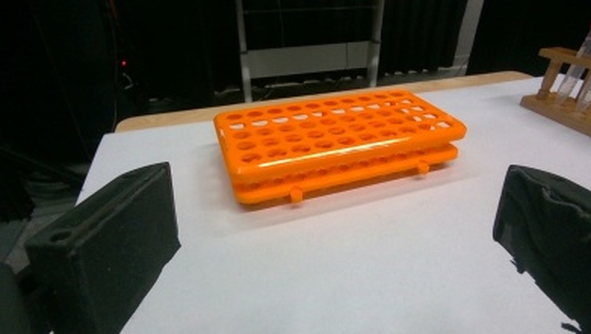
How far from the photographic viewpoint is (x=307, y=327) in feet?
0.677

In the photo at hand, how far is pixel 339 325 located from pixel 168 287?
0.397ft

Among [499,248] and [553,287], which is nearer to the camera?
[553,287]

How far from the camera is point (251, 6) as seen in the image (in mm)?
1849

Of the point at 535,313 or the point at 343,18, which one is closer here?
the point at 535,313

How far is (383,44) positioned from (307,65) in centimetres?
80.2

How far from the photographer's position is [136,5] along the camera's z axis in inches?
66.97

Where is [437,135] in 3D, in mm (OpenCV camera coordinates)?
(142, -32, 323)

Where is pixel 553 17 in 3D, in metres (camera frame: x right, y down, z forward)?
(0.900, -0.521, 1.105)

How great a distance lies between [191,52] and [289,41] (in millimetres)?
651

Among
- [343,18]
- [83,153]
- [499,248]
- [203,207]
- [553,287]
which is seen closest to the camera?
[553,287]

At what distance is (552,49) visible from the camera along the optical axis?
444 millimetres

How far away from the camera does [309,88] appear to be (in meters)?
2.278

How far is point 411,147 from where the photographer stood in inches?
12.55

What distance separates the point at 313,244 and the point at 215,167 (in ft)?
0.513

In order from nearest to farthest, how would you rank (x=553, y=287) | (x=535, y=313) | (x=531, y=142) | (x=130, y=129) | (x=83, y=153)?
1. (x=553, y=287)
2. (x=535, y=313)
3. (x=531, y=142)
4. (x=130, y=129)
5. (x=83, y=153)

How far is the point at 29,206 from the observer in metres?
1.264

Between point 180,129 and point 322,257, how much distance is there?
28.7 cm

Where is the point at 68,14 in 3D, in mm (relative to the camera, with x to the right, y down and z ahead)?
(-779, -525, 1135)

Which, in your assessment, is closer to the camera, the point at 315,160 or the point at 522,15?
the point at 315,160

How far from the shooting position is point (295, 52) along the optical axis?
1.791 metres

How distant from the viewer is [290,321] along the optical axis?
21.0 centimetres

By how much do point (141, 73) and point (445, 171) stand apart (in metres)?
1.957
